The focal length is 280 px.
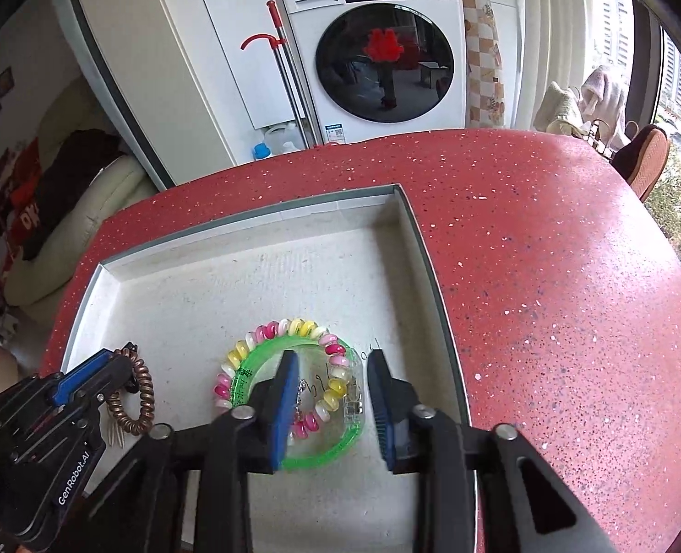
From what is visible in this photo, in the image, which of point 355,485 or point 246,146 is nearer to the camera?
point 355,485

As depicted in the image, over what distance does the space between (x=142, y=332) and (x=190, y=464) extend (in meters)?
0.179

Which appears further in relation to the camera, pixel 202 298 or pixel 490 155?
pixel 490 155

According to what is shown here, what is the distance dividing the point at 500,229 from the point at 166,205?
14.58 inches

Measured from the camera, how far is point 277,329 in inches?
5.60

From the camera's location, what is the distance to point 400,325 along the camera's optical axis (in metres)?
0.156

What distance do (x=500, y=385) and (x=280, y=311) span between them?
14.0 cm

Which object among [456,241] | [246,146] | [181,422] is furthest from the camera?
[246,146]

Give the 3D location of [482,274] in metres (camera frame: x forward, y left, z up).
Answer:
(0.170, -0.093, 0.002)

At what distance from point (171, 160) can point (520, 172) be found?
0.979 m

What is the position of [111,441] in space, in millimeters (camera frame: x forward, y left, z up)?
(132, 175, -125)

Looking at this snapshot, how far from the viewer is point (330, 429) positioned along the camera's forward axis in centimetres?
11.9

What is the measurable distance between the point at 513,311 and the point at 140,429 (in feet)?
0.834

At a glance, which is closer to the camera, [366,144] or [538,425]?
[538,425]

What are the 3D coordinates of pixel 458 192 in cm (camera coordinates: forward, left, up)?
(21.8, -10.1, 7.2)

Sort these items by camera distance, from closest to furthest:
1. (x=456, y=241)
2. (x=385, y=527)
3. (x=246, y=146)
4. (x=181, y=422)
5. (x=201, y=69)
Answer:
(x=385, y=527) < (x=181, y=422) < (x=456, y=241) < (x=201, y=69) < (x=246, y=146)

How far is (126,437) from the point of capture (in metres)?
0.134

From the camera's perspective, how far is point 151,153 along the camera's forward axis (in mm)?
746

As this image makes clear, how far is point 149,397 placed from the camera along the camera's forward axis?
0.471 ft

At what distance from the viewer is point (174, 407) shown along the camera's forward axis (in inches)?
5.76

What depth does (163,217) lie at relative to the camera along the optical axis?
11.51 inches

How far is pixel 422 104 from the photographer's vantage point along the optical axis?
35.60 inches

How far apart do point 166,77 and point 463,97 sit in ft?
3.419
